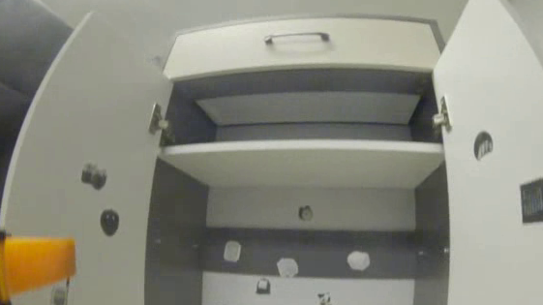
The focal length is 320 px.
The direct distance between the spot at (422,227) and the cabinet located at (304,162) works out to 0.299 m.
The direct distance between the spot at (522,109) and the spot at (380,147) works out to 0.245 m.
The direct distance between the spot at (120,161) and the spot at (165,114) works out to 0.163 m.
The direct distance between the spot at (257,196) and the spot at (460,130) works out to 0.510 m.
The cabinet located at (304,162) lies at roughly 0.548 m from the camera.
